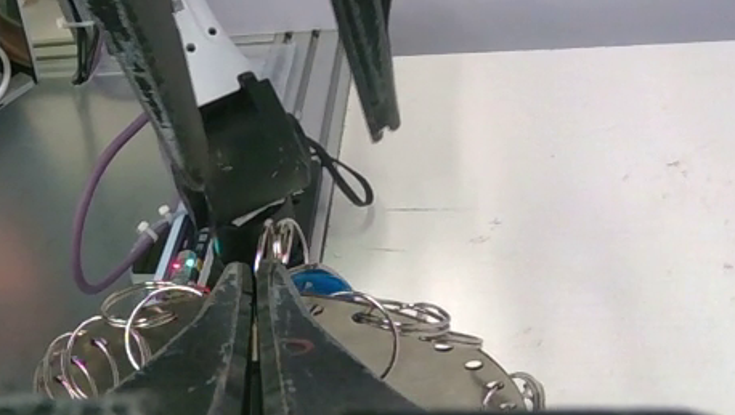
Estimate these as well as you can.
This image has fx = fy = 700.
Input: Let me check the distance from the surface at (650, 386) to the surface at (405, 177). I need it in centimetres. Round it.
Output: Best guess: 23 cm.
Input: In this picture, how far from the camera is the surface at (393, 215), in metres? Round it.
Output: Roughly 0.54 m.
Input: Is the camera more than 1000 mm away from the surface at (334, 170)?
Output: No
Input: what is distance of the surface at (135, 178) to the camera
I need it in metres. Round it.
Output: The surface at (135, 178) sits about 0.60 m away.
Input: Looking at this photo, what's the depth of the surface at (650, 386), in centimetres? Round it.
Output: It's roughly 43 cm from the lens.
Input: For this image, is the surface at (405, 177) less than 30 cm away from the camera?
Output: No
